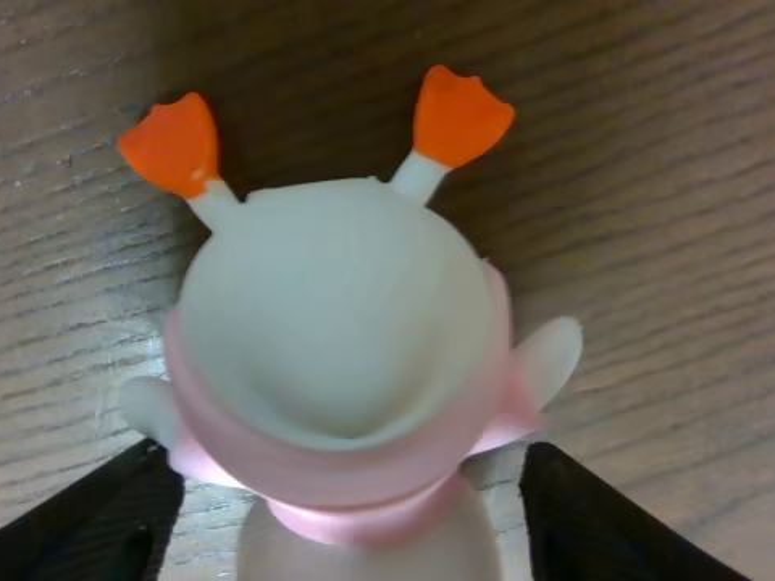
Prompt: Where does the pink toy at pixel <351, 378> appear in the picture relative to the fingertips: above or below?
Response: Above.

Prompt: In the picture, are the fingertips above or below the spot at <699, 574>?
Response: Above.

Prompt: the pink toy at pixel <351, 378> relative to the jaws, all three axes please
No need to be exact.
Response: 0 cm right, then 3 cm up, then 1 cm back.

